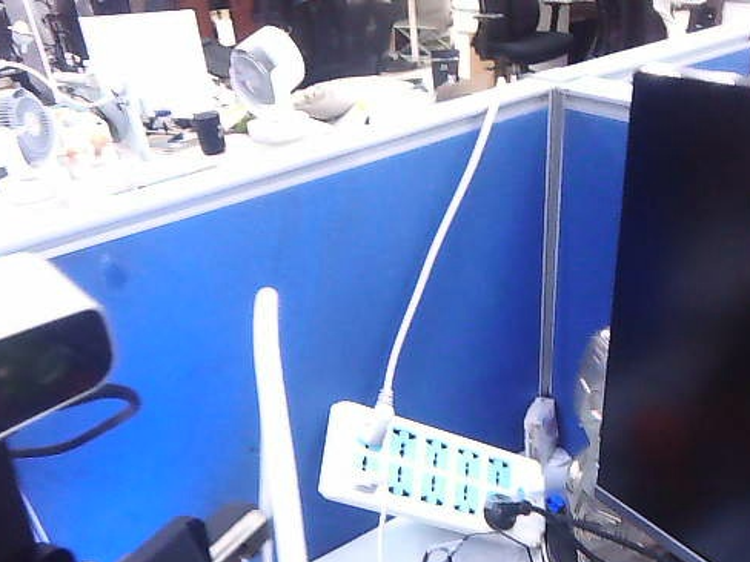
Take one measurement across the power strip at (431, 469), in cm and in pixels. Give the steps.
Real span ≈ 10.0 cm
Opposite edges: (418, 520), (442, 431)
Span in the image = √((442 - 418)² + (520 - 431)²) = 92 px
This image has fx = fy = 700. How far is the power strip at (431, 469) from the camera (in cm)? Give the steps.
Distance from the camera = focal length · real span / span in the image = 700 · 10.0 / 92 = 76.1 cm
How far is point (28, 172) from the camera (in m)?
2.005
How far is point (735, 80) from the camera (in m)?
0.371
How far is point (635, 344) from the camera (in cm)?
50.5
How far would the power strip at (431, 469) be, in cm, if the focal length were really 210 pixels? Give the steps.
Distance from the camera = focal length · real span / span in the image = 210 · 10.0 / 92 = 22.8 cm
